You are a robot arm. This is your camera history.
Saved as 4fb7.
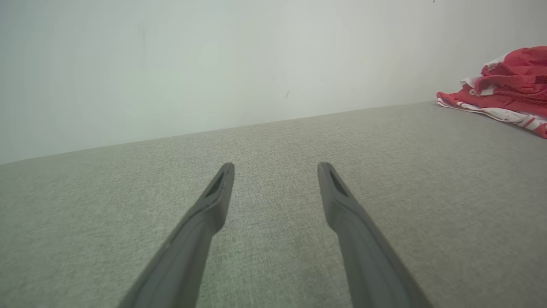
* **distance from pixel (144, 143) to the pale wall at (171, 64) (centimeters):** 21.3
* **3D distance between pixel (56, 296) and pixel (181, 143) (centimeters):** 18.6
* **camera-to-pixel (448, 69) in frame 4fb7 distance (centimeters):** 61.6
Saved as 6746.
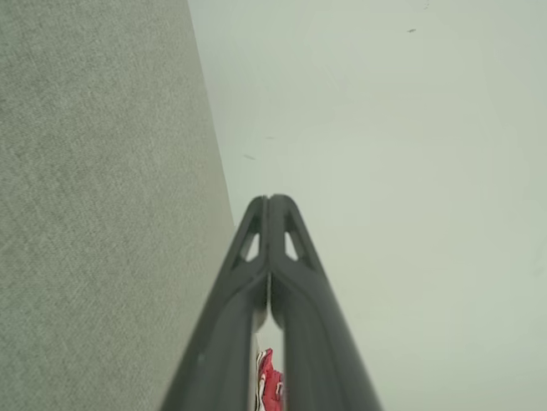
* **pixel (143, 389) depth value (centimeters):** 28.1
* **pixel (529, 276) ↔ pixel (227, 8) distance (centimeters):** 59.2
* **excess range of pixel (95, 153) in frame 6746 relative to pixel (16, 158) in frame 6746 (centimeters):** 6.1
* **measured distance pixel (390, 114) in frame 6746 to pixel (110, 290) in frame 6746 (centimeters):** 41.9
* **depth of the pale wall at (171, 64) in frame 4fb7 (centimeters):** 40.1
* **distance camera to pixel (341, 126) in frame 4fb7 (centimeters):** 29.6
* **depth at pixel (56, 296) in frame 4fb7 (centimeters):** 10.6
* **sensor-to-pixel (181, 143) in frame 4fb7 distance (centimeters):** 26.4
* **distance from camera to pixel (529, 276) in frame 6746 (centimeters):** 63.0
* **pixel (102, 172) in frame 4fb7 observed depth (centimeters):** 20.8
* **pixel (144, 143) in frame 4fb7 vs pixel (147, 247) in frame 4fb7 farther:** pixel (144, 143) in frame 4fb7
